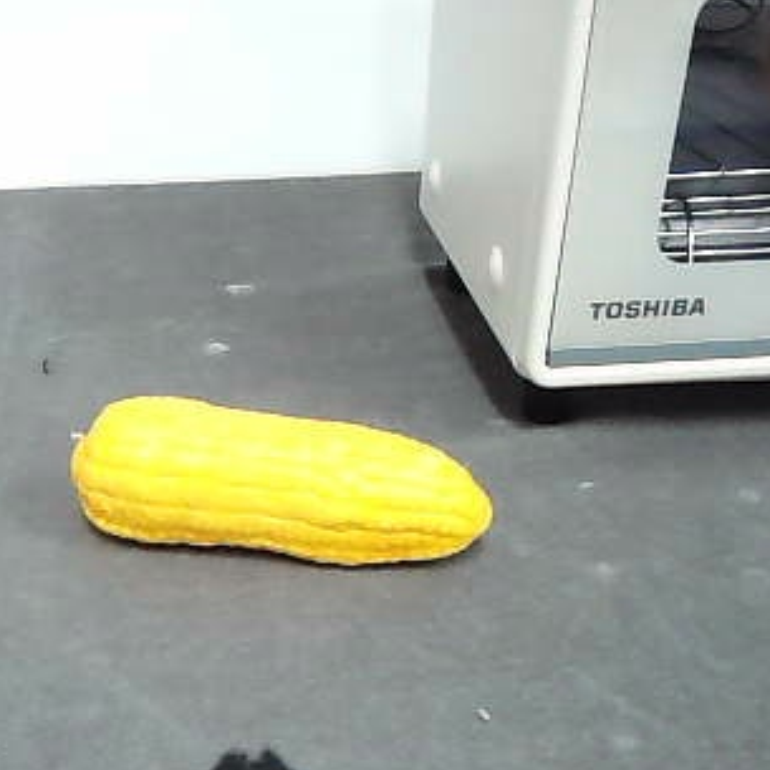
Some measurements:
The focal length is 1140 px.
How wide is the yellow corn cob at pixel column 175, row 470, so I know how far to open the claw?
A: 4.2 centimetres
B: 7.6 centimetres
A
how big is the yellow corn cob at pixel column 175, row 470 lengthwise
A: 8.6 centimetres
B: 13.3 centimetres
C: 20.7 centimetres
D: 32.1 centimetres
B
